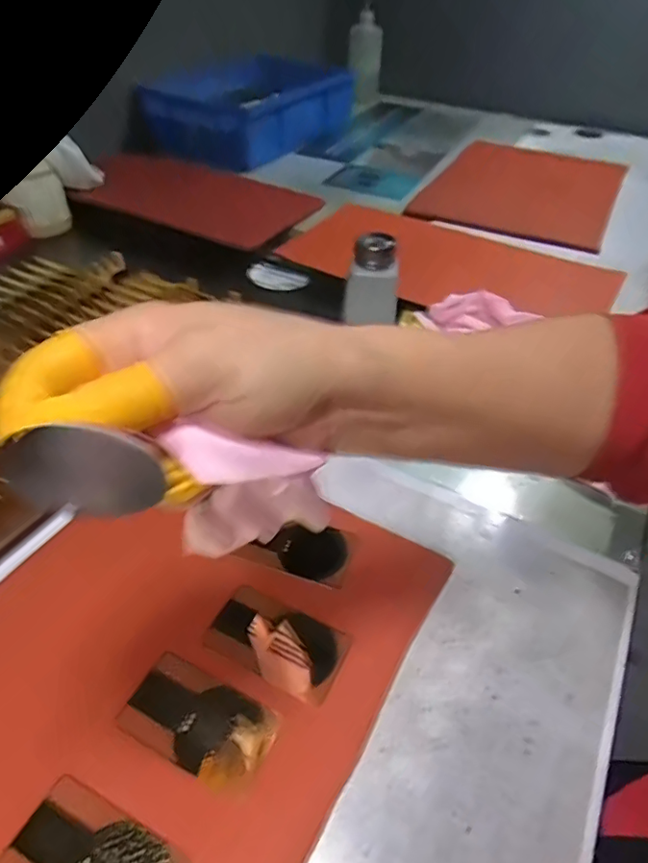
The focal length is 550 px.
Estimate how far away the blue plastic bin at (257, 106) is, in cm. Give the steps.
Opposite edges: (146, 137), (353, 88)
Real span ≈ 41.4 cm
Span in the image = √((353 - 146)² + (137 - 88)²) = 213 px
Depth = focal length · real span / span in the image = 550 · 41.4 / 213 = 106.9 cm
